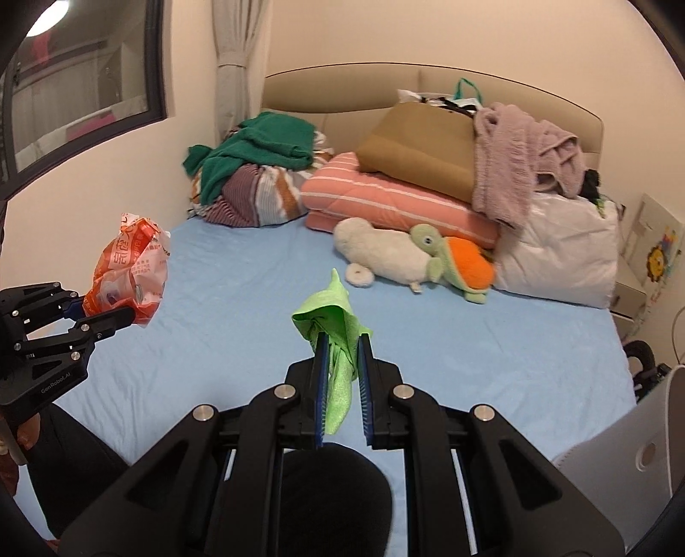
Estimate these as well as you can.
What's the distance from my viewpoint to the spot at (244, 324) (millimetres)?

553 millimetres

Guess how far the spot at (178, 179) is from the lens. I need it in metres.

0.96 metres

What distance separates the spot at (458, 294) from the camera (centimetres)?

62 centimetres

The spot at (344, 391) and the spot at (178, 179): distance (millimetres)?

1217 millimetres

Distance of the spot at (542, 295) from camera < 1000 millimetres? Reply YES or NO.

YES

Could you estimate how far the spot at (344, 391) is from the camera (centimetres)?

11 centimetres

